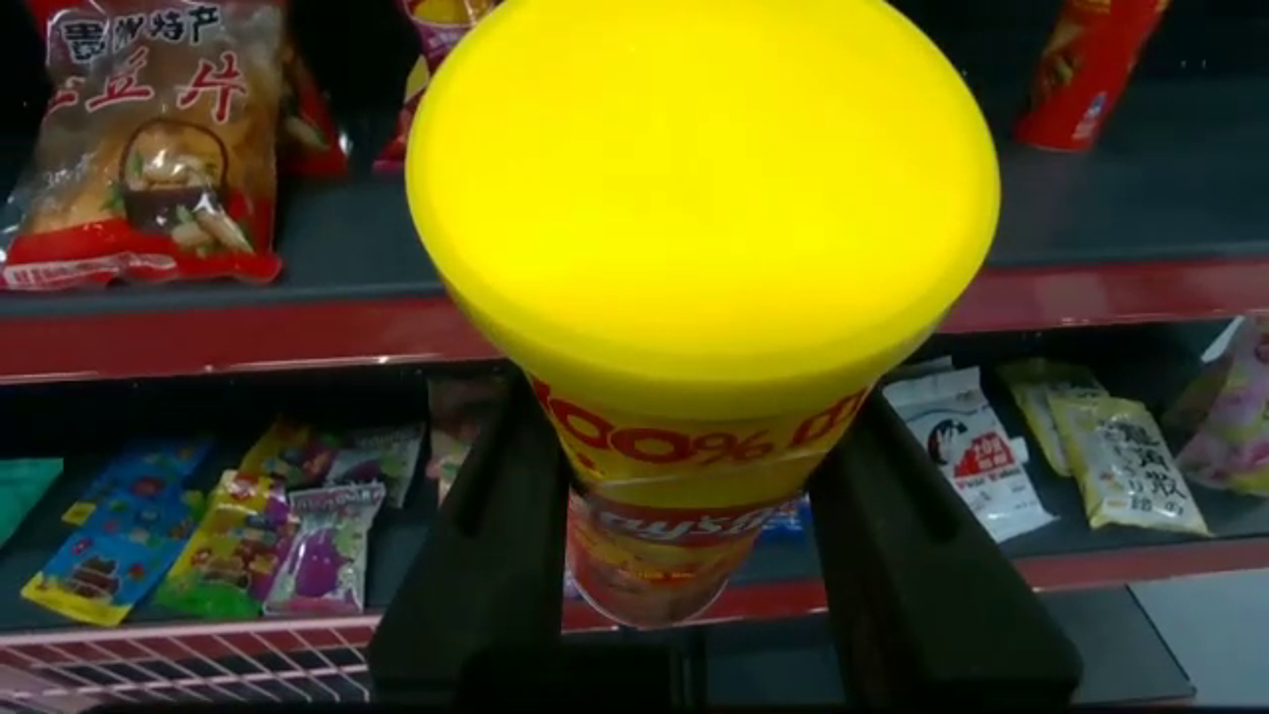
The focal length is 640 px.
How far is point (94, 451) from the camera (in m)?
0.853
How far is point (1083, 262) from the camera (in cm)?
41.5
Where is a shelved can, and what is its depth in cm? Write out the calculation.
Pixel: (1103, 28)
Opposite edges: (1047, 46), (1125, 86)
Apparent size = √((1125 - 1047)² + (86 - 46)²) = 88 px
True size ≈ 6.8 cm
Distance = focal length × true size / apparent size = 640 × 6.8 / 88 = 49.5 cm
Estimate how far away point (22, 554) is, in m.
0.763
